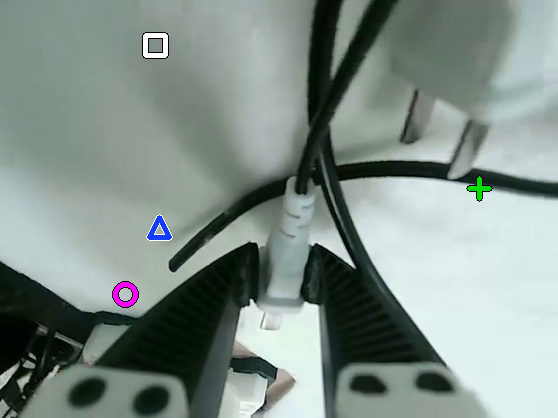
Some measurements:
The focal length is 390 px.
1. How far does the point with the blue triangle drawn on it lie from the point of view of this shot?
The range from the camera to the point with the blue triangle drawn on it is 14.2 cm.
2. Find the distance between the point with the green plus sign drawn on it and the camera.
Looking through the camera, the point with the green plus sign drawn on it is about 10.6 cm away.
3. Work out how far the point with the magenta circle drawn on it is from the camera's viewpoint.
The point with the magenta circle drawn on it has a depth from the camera of 18.3 cm.
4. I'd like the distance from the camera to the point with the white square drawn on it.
From the lens, the point with the white square drawn on it is about 9.3 cm away.
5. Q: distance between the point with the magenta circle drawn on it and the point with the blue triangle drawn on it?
Straight-line distance, the point with the magenta circle drawn on it to the point with the blue triangle drawn on it: 5.9 cm.
